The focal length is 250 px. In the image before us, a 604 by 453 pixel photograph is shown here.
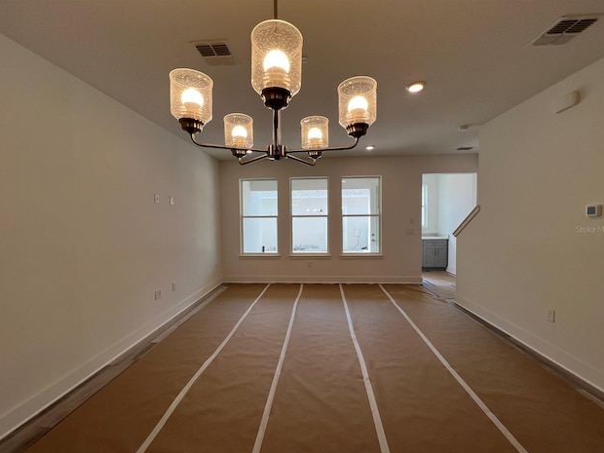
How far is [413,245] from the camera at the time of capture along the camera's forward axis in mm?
5185

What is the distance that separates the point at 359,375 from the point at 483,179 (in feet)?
9.73

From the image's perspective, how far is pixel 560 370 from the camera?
7.27 feet

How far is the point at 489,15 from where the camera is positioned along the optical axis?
150cm

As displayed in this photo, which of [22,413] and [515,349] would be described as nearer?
[22,413]

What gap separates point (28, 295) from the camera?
5.69ft

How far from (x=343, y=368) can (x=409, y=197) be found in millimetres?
3860

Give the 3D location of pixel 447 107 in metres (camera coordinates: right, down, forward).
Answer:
(1.61, -1.31, 2.83)

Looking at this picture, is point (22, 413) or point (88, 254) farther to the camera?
point (88, 254)

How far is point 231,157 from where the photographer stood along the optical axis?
16.4 feet

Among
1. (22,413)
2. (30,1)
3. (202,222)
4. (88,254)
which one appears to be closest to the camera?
(30,1)

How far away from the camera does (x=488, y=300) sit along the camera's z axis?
328cm

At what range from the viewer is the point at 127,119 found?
8.93 feet

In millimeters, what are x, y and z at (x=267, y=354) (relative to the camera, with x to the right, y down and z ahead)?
(-343, 1267, 2505)

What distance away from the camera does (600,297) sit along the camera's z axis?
6.57 ft

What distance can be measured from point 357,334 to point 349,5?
2.91m

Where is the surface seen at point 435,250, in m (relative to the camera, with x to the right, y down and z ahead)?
(3.49, 0.64, 6.63)

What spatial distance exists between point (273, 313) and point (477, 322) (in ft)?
8.74

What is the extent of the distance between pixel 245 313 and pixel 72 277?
6.66ft

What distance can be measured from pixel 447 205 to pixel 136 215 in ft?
22.8

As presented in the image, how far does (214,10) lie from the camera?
1467 millimetres

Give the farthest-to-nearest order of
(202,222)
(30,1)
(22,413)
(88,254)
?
(202,222) → (88,254) → (22,413) → (30,1)

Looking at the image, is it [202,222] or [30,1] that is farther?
[202,222]
